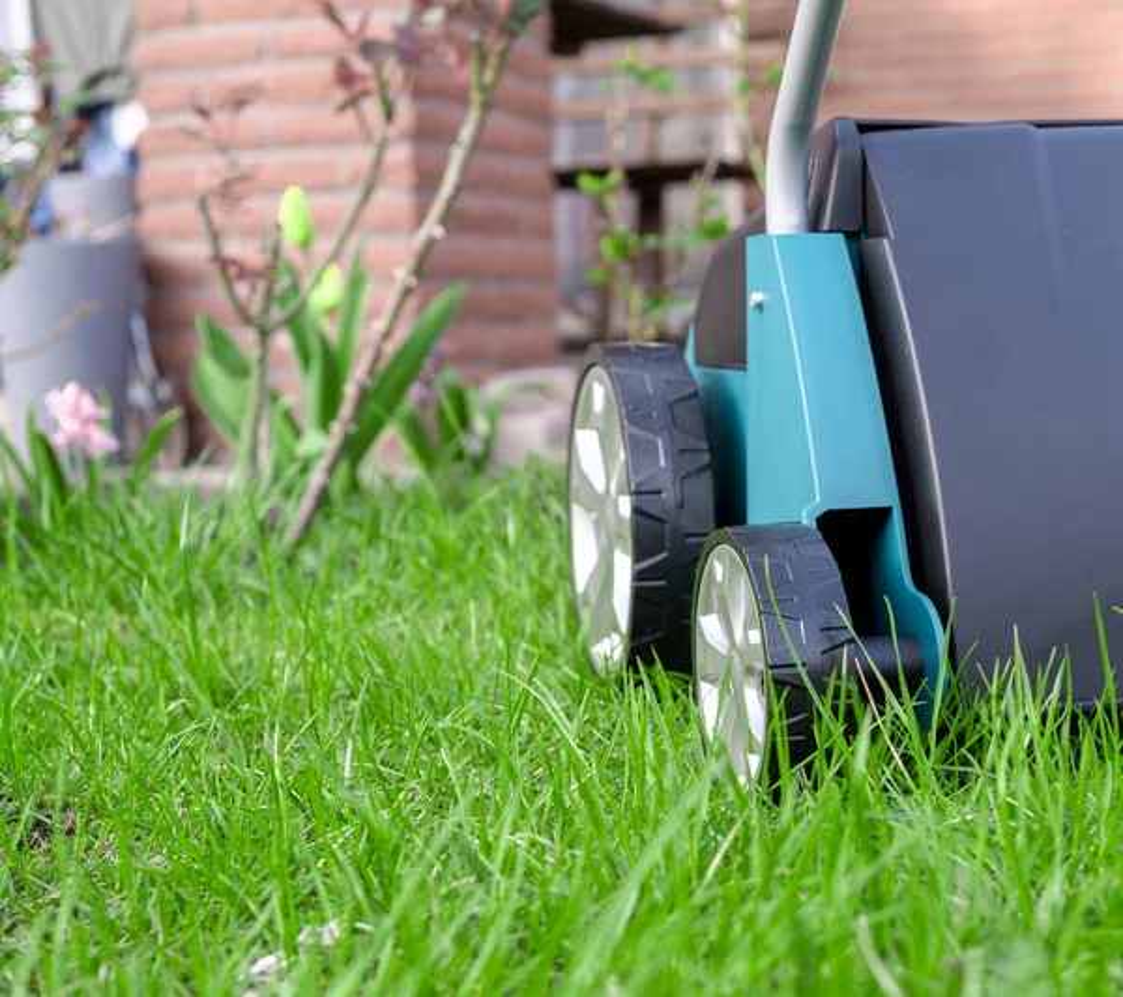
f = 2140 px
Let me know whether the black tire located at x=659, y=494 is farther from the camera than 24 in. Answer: yes
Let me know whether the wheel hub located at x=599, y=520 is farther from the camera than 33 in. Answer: yes
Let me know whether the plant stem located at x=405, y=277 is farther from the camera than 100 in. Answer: no
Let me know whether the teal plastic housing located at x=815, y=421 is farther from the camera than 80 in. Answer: no
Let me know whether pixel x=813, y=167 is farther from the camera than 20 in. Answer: yes
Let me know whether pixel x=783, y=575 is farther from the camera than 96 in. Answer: no
